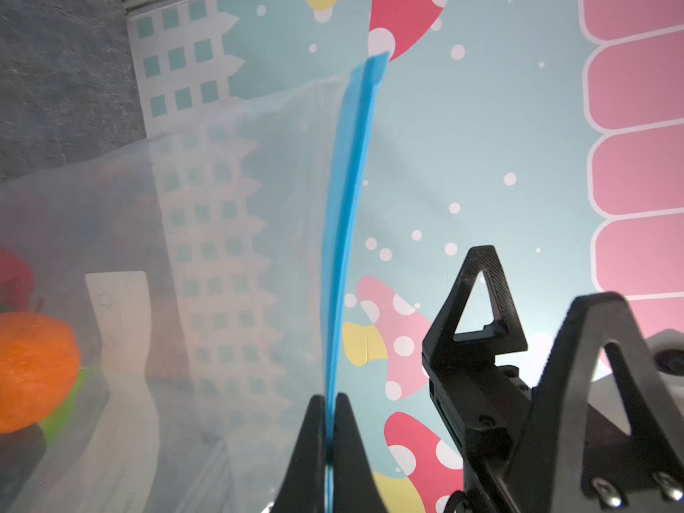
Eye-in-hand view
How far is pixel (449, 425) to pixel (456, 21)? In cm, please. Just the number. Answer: 46.2
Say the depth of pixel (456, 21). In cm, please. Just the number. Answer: 39.6
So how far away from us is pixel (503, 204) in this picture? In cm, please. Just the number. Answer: 42.0
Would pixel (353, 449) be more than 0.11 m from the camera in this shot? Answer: No.
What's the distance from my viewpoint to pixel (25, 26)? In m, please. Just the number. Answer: 0.271
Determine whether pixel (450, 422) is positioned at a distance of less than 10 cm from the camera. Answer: No.
